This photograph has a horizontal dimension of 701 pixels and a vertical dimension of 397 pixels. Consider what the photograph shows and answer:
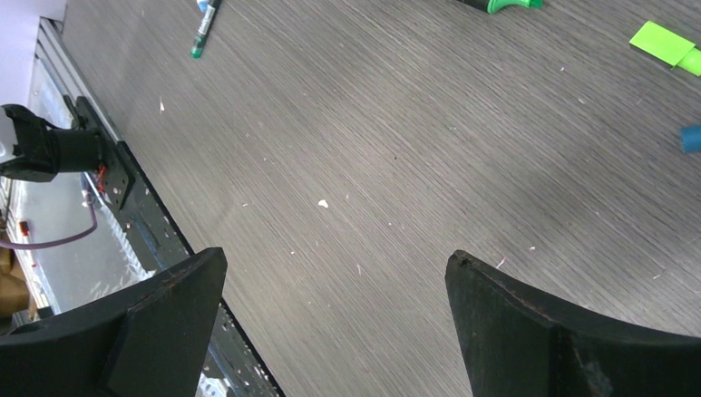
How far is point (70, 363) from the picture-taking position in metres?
0.065

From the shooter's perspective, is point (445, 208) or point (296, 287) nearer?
point (445, 208)

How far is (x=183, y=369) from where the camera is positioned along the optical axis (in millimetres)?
111

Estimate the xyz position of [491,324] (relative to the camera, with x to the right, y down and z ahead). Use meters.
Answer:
(0.038, 0.034, 0.106)

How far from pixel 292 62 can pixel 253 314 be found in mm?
261

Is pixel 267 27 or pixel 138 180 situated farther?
pixel 138 180

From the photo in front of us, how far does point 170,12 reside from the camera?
0.455 m

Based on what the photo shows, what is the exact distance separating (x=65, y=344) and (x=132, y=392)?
2.7 centimetres

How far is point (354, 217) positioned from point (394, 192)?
0.044 meters

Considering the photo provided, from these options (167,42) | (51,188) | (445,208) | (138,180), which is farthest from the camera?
(51,188)

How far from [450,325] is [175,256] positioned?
368mm

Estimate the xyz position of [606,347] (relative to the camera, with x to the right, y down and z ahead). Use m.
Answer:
(0.040, 0.023, 0.061)

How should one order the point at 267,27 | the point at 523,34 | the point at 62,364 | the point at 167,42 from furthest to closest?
1. the point at 167,42
2. the point at 267,27
3. the point at 523,34
4. the point at 62,364

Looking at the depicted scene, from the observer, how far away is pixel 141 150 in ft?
1.725

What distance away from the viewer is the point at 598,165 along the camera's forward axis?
0.738 ft

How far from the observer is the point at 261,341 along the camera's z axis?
1.357 feet

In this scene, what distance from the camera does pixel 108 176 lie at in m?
0.572

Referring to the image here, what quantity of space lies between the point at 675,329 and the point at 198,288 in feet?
0.798

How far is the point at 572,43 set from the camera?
0.746 feet

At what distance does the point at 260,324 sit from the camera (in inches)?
16.25

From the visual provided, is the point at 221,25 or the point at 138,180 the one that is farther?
the point at 138,180

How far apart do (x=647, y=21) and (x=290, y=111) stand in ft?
0.844

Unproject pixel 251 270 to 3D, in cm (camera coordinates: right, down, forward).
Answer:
(-10.5, 7.7, 41.2)
